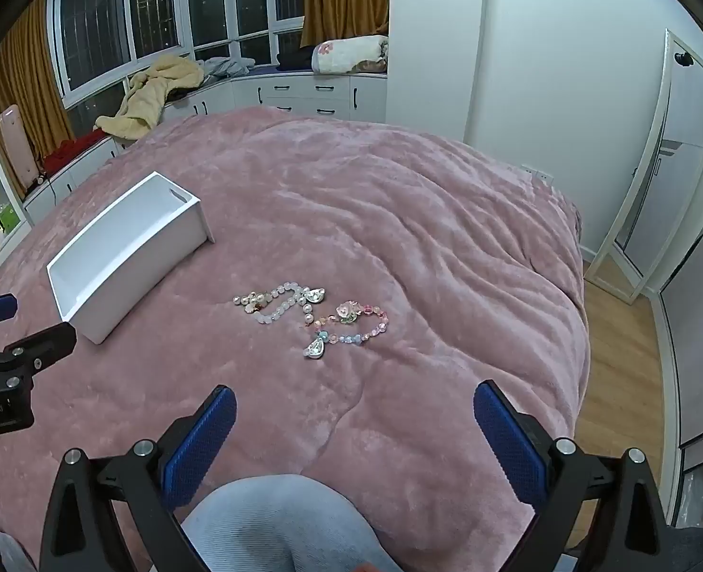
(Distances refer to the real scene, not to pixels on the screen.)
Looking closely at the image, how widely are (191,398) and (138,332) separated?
0.522ft

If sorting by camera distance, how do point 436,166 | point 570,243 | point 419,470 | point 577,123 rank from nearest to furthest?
point 419,470 → point 570,243 → point 436,166 → point 577,123

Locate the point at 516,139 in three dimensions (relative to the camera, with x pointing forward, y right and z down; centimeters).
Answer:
(104.7, 73.3, -67.1)

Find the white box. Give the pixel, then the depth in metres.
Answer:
[118, 289], 0.339 metres

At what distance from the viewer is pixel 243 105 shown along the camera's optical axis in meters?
1.863

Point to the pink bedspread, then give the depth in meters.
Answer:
[404,212], 0.483 meters

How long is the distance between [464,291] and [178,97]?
2.159m

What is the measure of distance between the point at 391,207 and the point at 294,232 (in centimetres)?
17.2

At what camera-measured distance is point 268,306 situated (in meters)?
0.377

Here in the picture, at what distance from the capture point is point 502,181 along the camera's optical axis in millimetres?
530

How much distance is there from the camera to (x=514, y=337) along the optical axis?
29.3cm

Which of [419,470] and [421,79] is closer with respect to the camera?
[419,470]

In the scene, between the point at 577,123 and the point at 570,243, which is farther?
the point at 577,123

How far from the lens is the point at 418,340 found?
324mm

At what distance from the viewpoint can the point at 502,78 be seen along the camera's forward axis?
875 millimetres

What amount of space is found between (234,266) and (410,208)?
0.304m

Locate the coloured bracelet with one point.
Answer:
(361, 323)

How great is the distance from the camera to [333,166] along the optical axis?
0.612 metres

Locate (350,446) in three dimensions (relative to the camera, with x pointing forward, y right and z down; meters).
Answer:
(0.241, -0.001, 0.147)

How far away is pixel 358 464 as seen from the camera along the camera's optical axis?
0.225 metres
